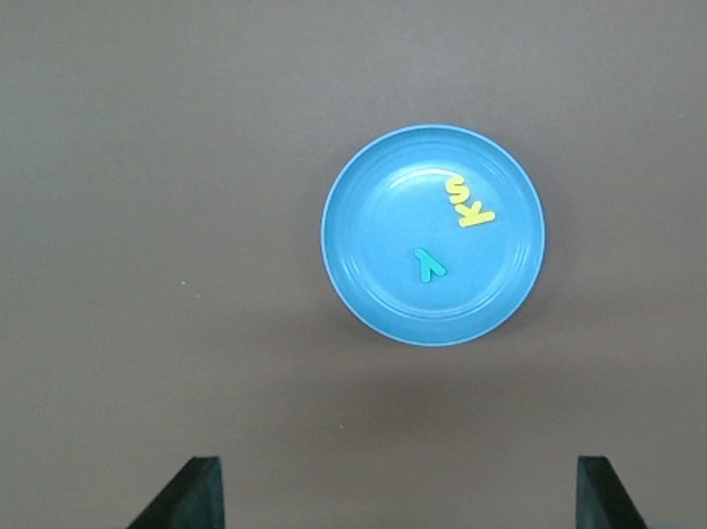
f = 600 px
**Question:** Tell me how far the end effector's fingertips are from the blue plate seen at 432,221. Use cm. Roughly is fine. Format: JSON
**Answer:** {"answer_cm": 39}

